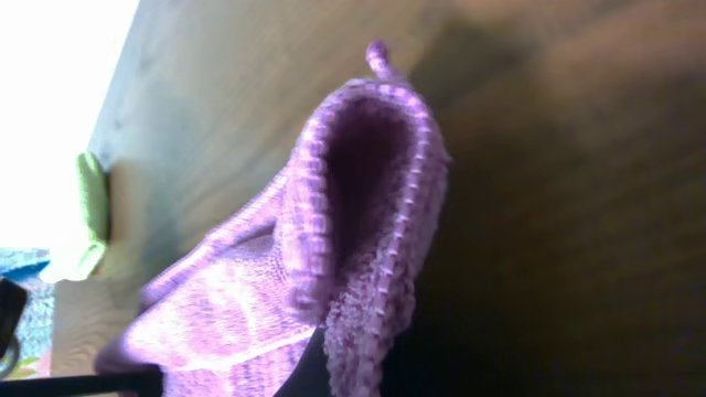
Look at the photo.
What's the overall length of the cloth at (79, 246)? around 14.7 cm
